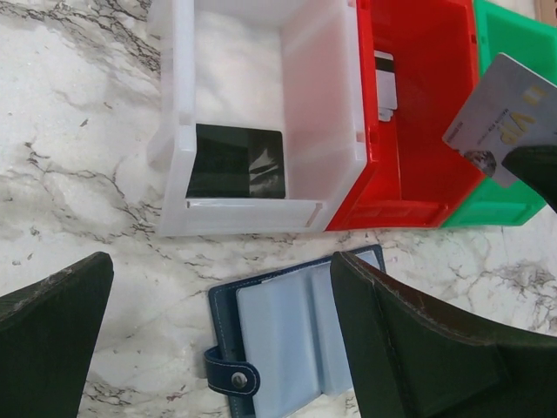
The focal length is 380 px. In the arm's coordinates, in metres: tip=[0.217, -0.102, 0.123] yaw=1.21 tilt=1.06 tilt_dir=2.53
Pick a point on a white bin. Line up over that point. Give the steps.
White bin: pixel (261, 60)
Going straight down, the gripper lands at: (159, 262)
Error right in the picture ≈ 0.074 m
Error up in the picture ≈ 0.158 m
Picture right, in the arm's axes = (cos(yaw), sin(yaw)) = (cos(1.21), sin(1.21)) = (0.353, 0.936)
Picture up, in the arm's axes = (-sin(yaw), cos(yaw)) = (-0.936, 0.353)
Move = error right × picture right + error up × picture up = 0.074 × (0.353, 0.936) + 0.158 × (-0.936, 0.353) = (-0.122, 0.125) m
Target = tip + move = (0.217, -0.102) + (-0.122, 0.125) = (0.095, 0.023) m
Distance to move = √((-0.122)² + 0.125²) = 0.175 m
Lined up before the move (within 0.02 m)? 0.175 ≥ 0.02, so no
